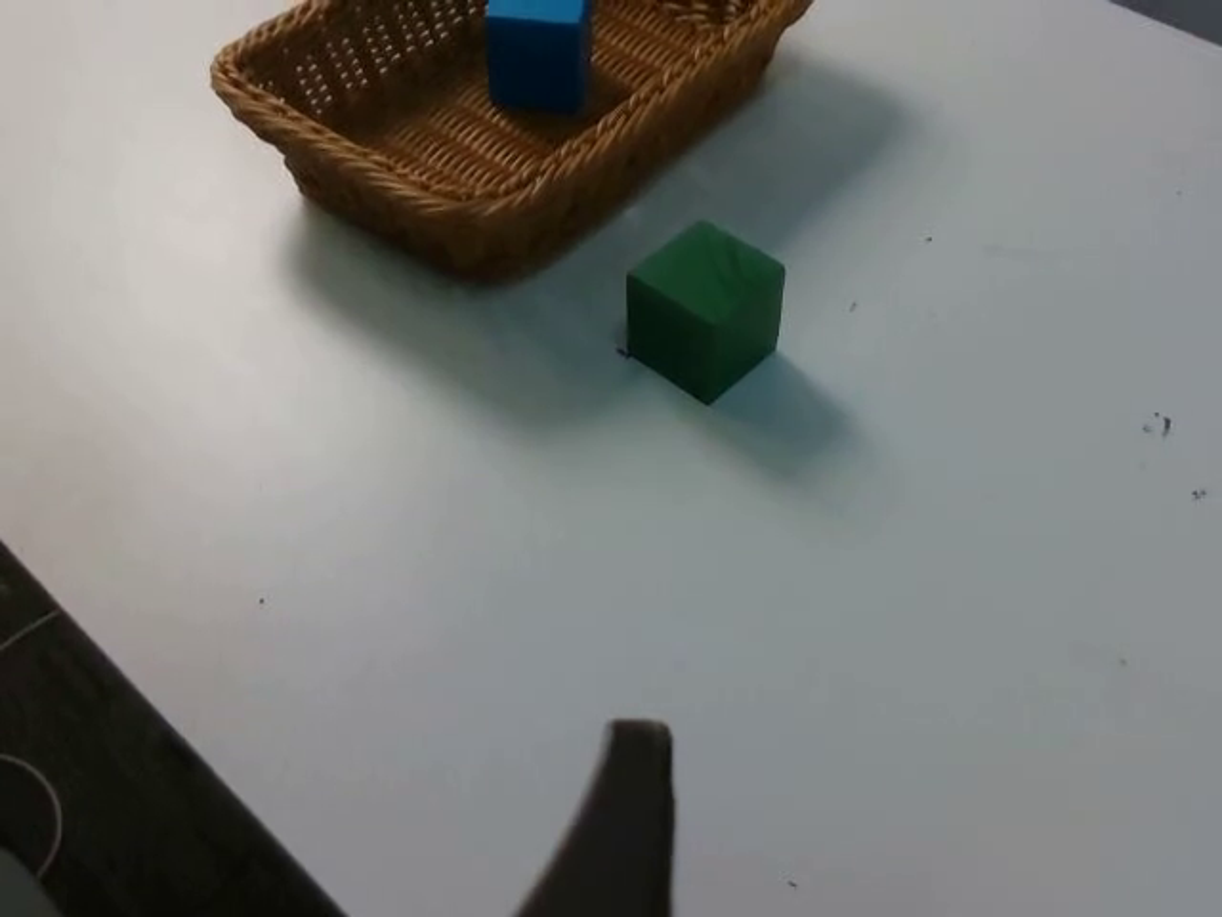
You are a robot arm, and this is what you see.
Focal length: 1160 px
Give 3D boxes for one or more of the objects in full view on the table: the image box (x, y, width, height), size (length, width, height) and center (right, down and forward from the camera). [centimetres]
green cube: [626, 222, 159, 181], [5.2, 5.0, 5.1], [4.1, -6.1, 51.7] cm

